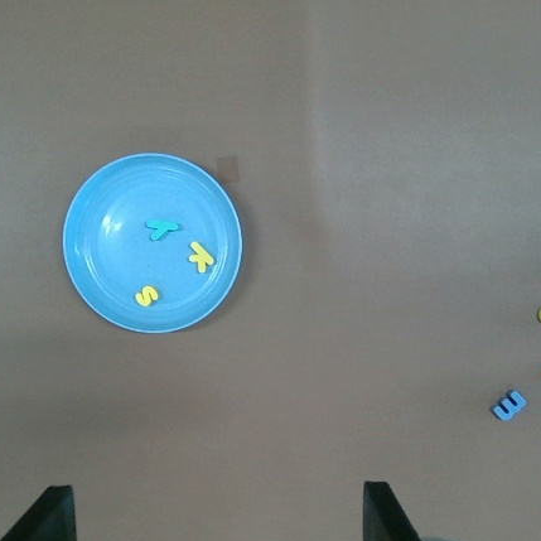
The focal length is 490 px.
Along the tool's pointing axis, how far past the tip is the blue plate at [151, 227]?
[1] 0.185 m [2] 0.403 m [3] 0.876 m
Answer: 2
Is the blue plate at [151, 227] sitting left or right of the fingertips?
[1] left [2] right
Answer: 1
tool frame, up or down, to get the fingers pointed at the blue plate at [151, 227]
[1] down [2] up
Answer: 2
